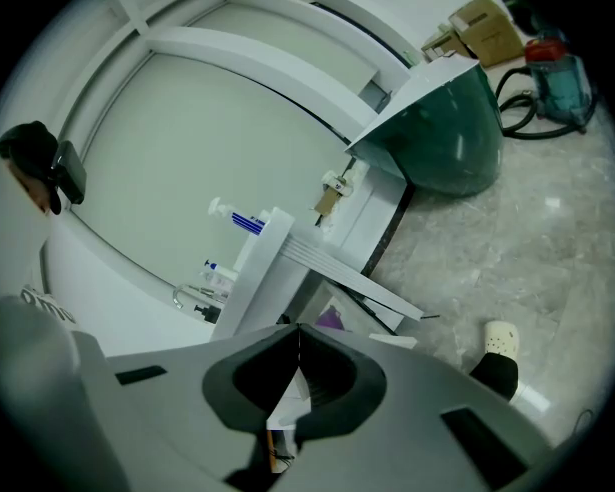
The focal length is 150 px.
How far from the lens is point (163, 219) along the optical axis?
2.440ft

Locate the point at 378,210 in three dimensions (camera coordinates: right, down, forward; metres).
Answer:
(0.460, -0.231, 0.923)

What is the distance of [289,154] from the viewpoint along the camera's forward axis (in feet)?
2.985

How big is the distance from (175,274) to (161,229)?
31.9cm

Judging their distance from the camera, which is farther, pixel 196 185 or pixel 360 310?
pixel 196 185

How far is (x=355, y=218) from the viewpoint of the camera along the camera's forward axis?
88.7cm

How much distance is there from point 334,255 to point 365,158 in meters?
0.541

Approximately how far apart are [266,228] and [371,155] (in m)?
0.528

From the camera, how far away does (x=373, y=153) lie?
1.666 ft

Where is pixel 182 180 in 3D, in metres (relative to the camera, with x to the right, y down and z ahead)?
(-0.778, -0.418, 0.741)

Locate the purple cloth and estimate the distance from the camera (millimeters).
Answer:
(332,317), 403 millimeters

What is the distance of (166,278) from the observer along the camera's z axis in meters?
0.806

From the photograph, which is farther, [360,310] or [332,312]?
[332,312]

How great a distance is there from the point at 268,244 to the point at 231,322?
0.640 feet

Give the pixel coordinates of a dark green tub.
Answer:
(445, 133)

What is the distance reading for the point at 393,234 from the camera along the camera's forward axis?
3.245 ft

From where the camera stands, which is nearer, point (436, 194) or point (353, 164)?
point (436, 194)

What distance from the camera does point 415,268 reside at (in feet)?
2.404

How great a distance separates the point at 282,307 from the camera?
1.184 ft
